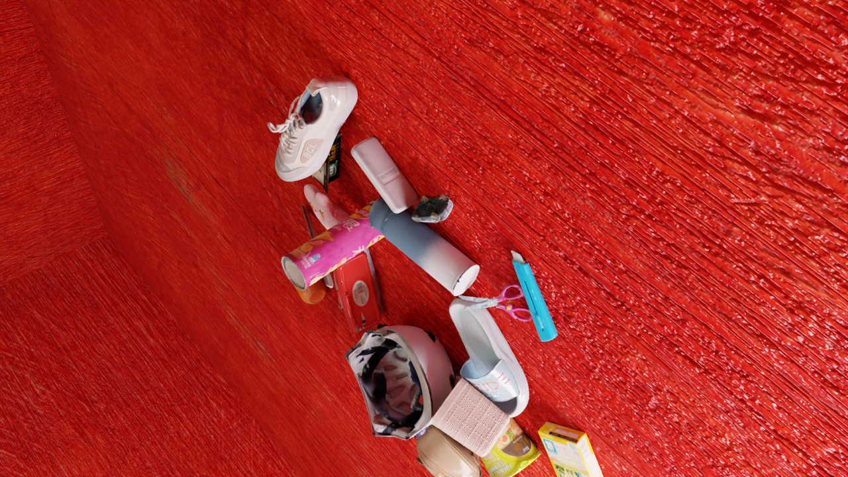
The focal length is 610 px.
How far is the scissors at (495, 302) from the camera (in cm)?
98.4
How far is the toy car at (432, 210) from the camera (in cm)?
98.7
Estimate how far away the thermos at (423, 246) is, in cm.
103.8
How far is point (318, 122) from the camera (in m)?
0.994
